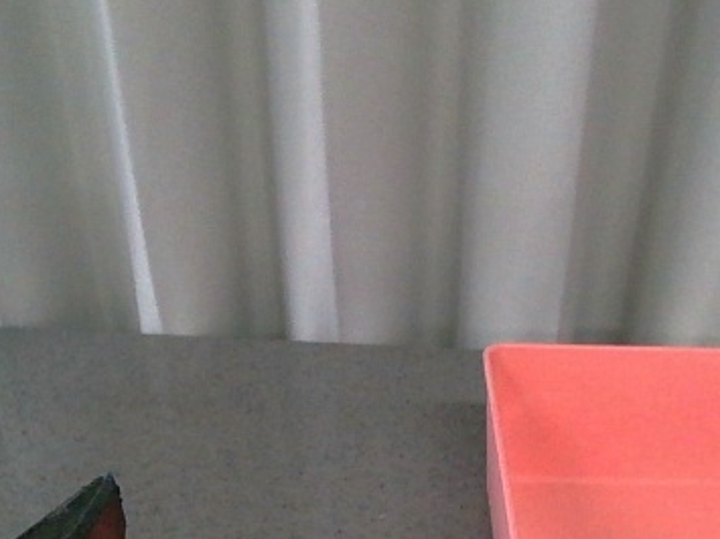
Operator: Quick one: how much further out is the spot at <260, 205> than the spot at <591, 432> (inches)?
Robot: 7.5
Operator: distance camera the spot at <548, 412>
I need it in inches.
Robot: 20.6
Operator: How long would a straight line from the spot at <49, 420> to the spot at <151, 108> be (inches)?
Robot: 10.0
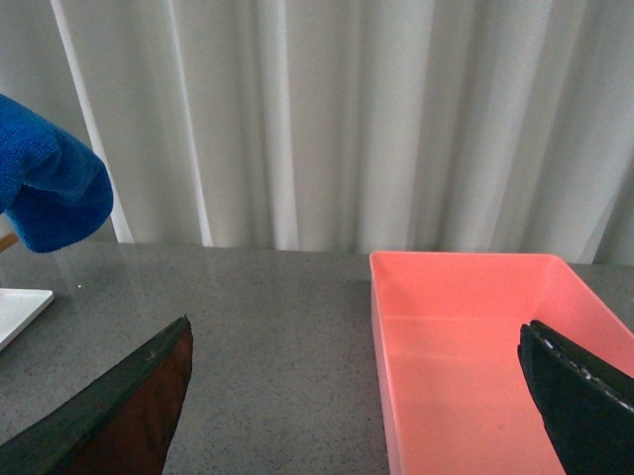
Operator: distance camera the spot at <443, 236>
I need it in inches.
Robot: 28.5
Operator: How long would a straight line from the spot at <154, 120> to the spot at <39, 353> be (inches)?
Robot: 15.5
